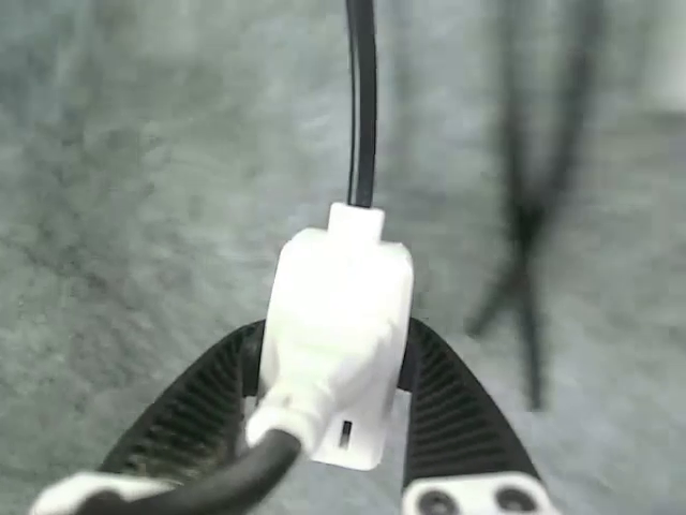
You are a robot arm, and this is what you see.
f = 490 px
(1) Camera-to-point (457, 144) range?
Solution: 13.8 cm
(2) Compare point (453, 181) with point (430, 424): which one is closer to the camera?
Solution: point (430, 424)
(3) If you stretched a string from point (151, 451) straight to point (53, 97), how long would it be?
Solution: 10.6 cm
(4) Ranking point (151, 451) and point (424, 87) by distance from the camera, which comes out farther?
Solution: point (424, 87)
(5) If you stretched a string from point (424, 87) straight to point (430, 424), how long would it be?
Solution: 8.9 cm
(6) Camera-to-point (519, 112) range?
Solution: 13.4 cm
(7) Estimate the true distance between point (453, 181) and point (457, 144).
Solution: 1.1 cm
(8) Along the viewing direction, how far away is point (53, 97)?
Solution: 13.7 cm
